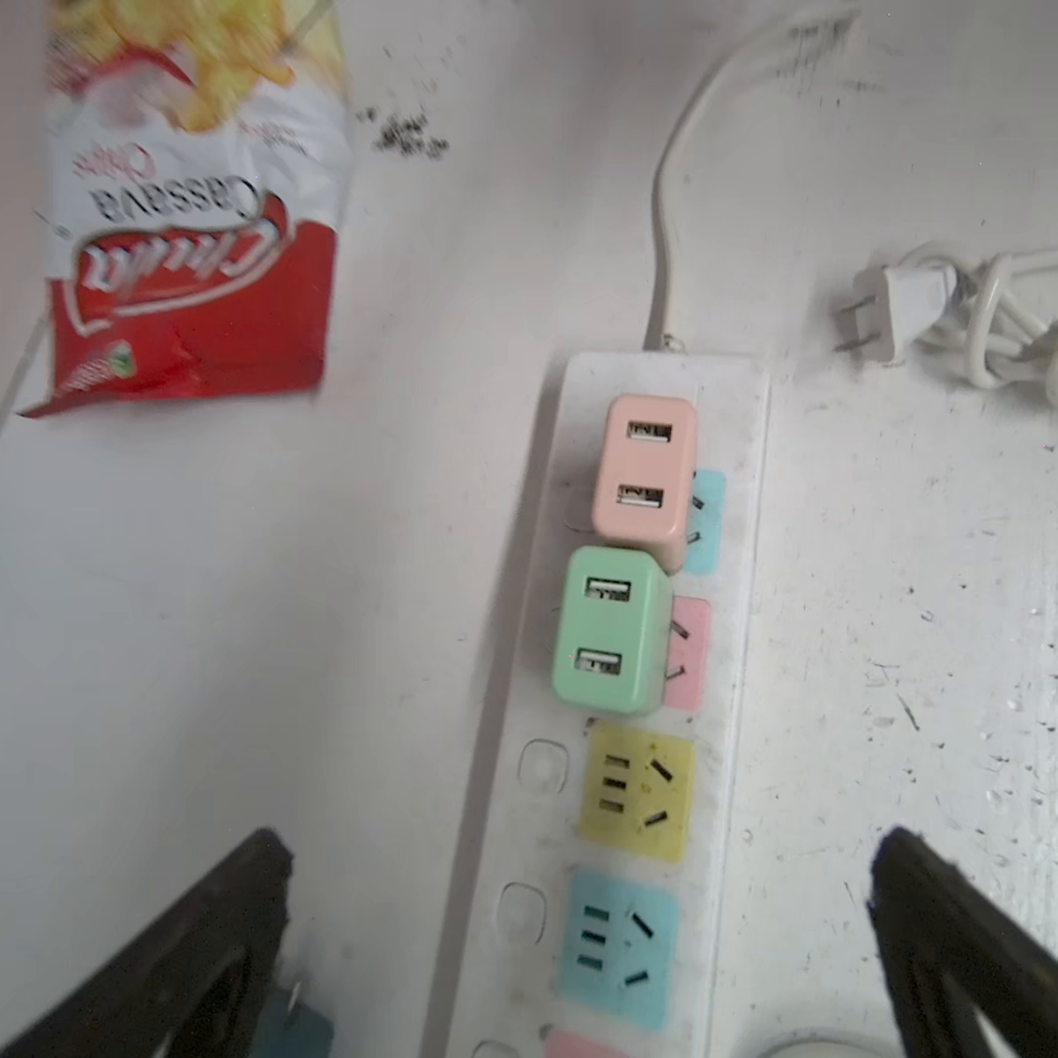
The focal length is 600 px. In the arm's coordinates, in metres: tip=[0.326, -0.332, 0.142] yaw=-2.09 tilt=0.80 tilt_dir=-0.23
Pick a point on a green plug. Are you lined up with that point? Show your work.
Green plug: at (618, 592)
Spot straight below the gripper: (660, 785)
Error right in the picture ≈ -0.003 m
Error up in the picture ≈ 0.050 m
Picture right, in the arm's axes = (cos(yaw), sin(yaw)) = (cos(-2.09), sin(-2.09)) = (-0.496, -0.868)
Picture up, in the arm's axes = (-sin(yaw), cos(yaw)) = (0.868, -0.496)
Move = error right * picture right + error up * picture up = -0.003 * (-0.496, -0.868) + 0.050 * (0.868, -0.496) = (0.045, -0.022) m
Target = tip + move = (0.326, -0.332) + (0.045, -0.022) = (0.371, -0.354) m
Length of the move = sqrt(0.045^2 + (-0.022)^2) = 0.050 m
Lined up (within 0.02 m)? 0.050 >= 0.02, so no
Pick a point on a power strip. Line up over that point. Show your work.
Power strip: at (594, 923)
Spot straight below the gripper: (660, 785)
Error right in the picture ≈ -0.022 m
Error up in the picture ≈ -0.038 m
Picture right, in the arm's axes = (cos(yaw), sin(yaw)) = (cos(-2.09), sin(-2.09)) = (-0.496, -0.868)
Picture up, in the arm's axes = (-sin(yaw), cos(yaw)) = (0.868, -0.496)
Move = error right * picture right + error up * picture up = -0.022 * (-0.496, -0.868) + (-0.038) * (0.868, -0.496) = (-0.022, 0.038) m
Target = tip + move = (0.326, -0.332) + (-0.022, 0.038) = (0.304, -0.294) m
Length of the move = sqrt((-0.022)^2 + 0.038^2) = 0.044 m
Lined up before moving (within 0.02 m)? 0.044 >= 0.02, so no
